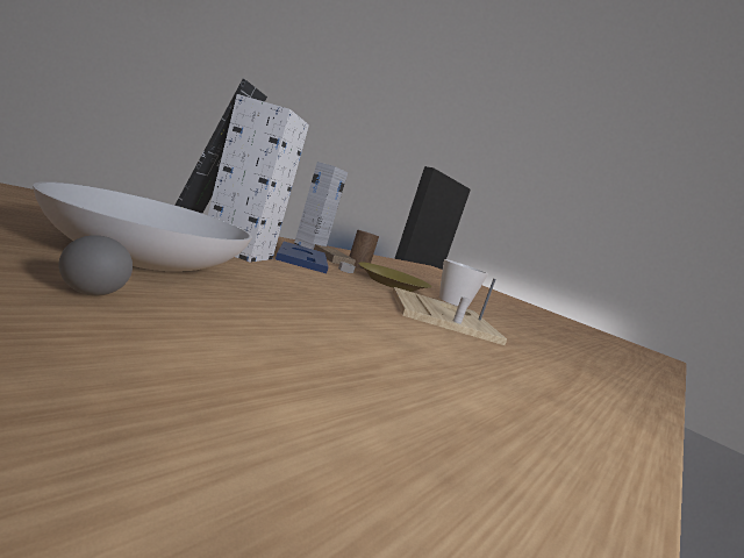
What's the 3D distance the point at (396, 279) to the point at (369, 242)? Approximately 0.101 metres.
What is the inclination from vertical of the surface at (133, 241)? Approximately 31 degrees.
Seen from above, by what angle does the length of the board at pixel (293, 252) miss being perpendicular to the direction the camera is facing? Approximately 81 degrees.
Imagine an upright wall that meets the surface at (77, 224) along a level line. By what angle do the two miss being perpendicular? Approximately 59 degrees.
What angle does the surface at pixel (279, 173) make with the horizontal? Approximately 89 degrees.
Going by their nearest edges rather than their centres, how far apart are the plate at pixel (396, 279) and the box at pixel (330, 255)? Approximately 0.026 metres.
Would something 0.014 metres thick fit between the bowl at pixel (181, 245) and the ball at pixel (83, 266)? Yes.
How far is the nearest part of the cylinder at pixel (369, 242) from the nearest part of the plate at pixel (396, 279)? Approximately 0.031 metres.
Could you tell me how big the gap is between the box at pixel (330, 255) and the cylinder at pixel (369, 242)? Approximately 0.009 metres.
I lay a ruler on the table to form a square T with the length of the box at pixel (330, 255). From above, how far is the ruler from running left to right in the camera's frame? Approximately 35 degrees.
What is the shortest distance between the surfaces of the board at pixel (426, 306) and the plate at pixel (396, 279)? Approximately 0.017 metres.
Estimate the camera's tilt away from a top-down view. Approximately 81 degrees.
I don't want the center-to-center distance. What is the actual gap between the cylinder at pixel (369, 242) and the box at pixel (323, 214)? Approximately 0.076 metres.
